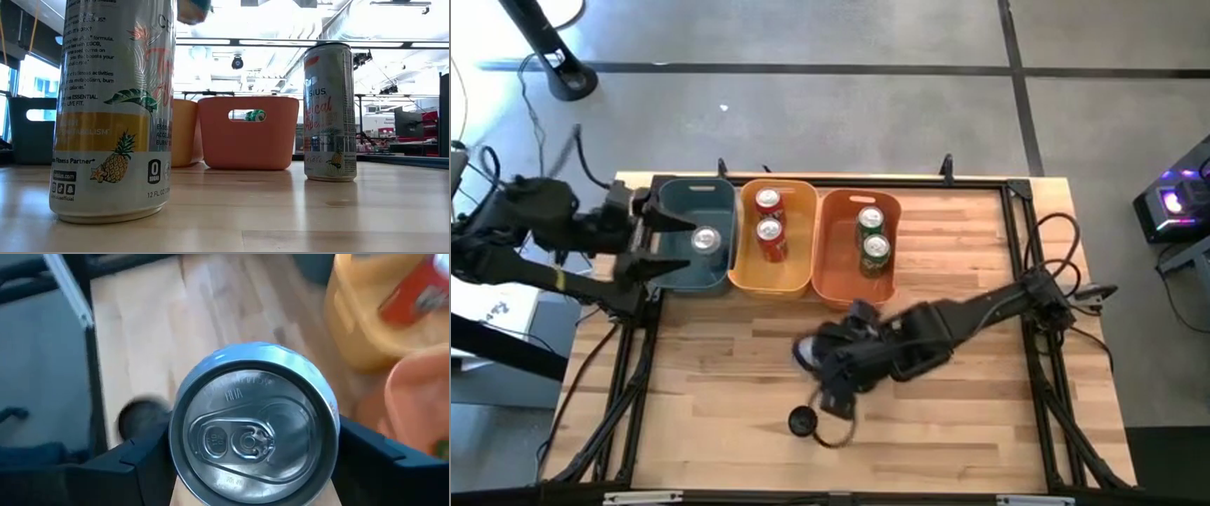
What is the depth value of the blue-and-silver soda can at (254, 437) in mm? about 78 mm
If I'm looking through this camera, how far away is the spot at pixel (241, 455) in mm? about 79 mm
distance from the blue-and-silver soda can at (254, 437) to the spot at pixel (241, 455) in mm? about 8 mm
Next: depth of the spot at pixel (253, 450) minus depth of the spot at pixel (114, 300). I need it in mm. about -371 mm
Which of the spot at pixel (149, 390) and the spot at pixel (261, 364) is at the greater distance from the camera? the spot at pixel (149, 390)
